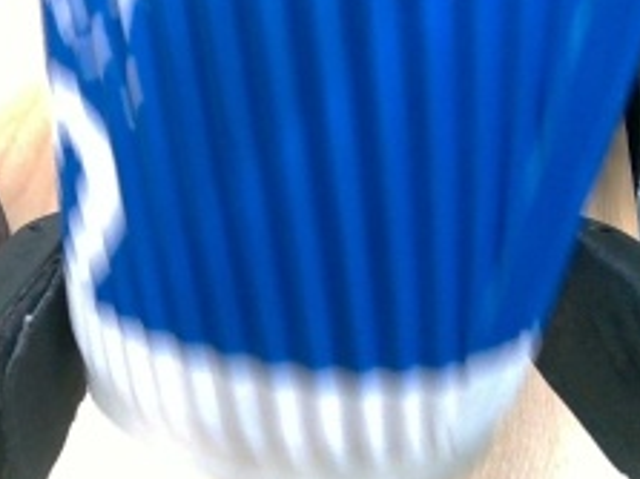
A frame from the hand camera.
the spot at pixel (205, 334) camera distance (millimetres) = 75
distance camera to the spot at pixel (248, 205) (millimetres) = 67
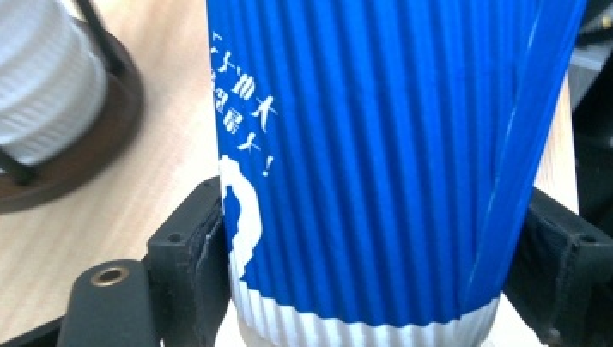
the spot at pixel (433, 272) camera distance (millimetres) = 59
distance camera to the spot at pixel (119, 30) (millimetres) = 213
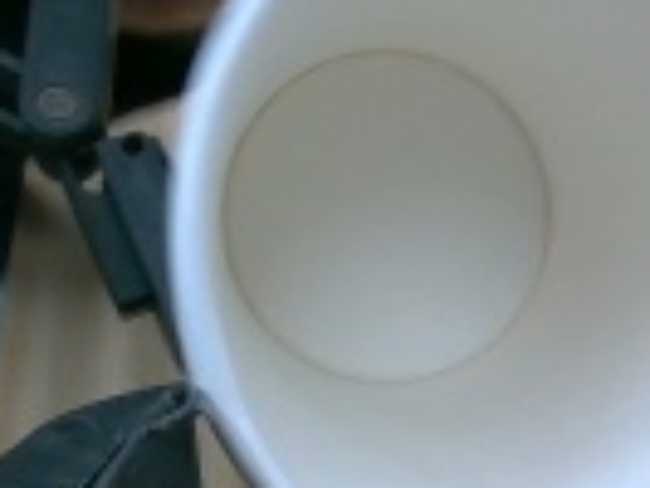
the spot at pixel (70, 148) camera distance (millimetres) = 163
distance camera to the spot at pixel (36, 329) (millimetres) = 340
